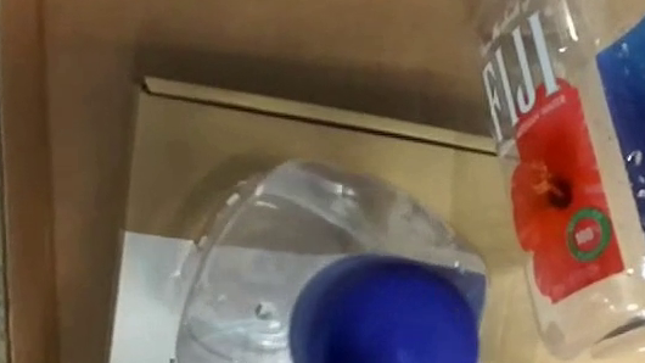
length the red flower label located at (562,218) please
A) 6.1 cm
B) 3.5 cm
A) 6.1 cm
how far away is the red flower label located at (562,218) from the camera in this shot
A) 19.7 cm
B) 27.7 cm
B) 27.7 cm
